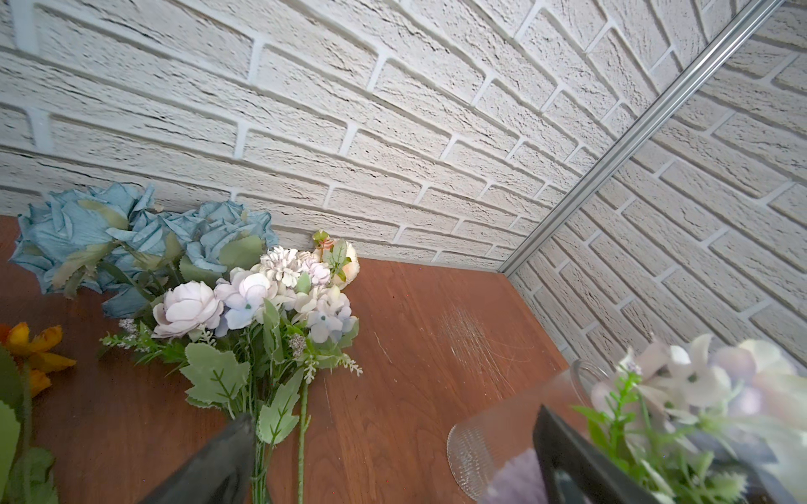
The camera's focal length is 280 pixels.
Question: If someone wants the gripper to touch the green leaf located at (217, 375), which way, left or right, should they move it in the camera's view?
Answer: left

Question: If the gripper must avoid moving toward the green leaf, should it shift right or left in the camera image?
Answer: right

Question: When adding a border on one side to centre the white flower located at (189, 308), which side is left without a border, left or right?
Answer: right

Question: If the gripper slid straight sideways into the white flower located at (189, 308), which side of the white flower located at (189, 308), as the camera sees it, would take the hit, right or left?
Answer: right

